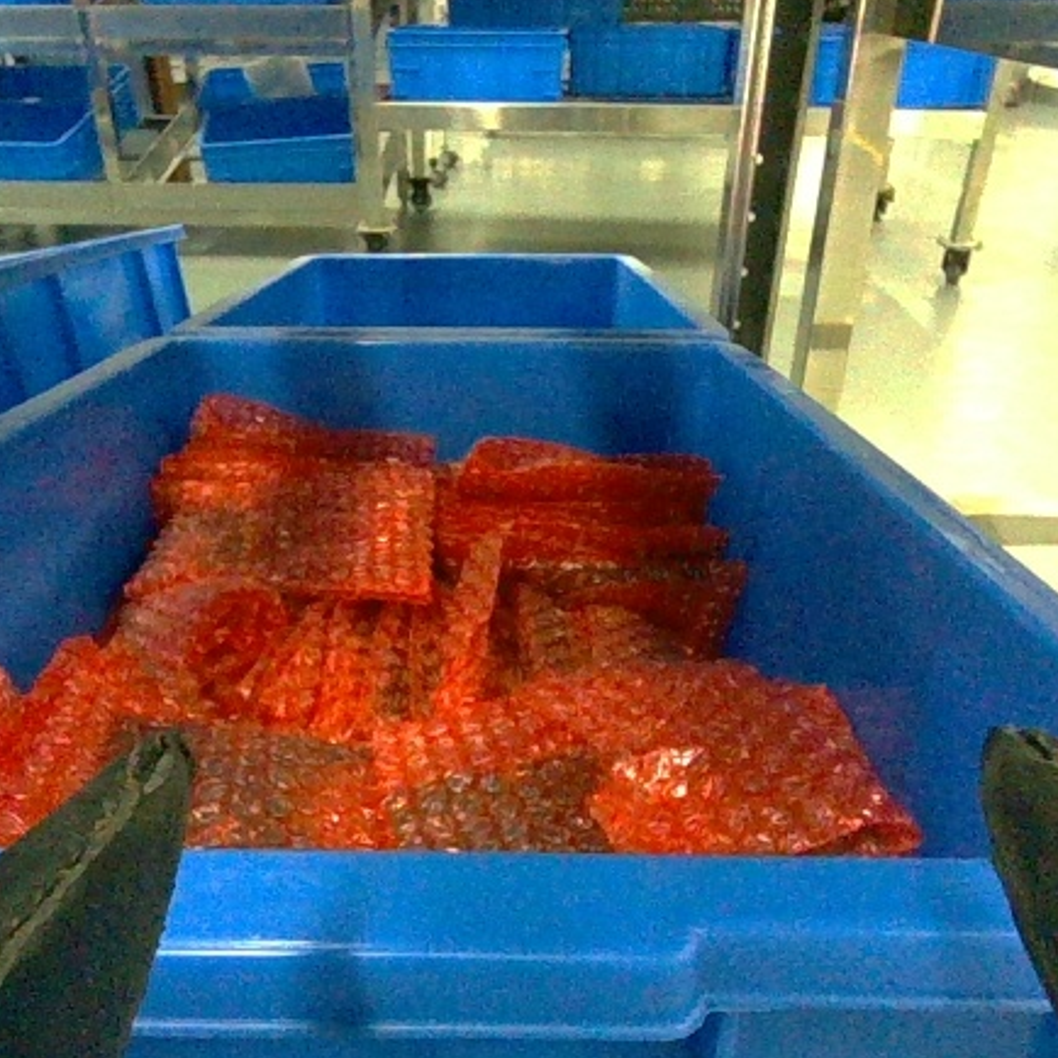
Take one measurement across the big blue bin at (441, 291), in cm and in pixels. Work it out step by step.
Physical span: about 34.7 cm
Opposite edges: (255, 287), (677, 297)
Apparent span = sqrt((677 - 255)^2 + (297 - 287)^2) = 422 px
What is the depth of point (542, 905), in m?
0.149
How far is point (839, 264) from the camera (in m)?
0.835
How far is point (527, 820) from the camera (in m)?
0.287
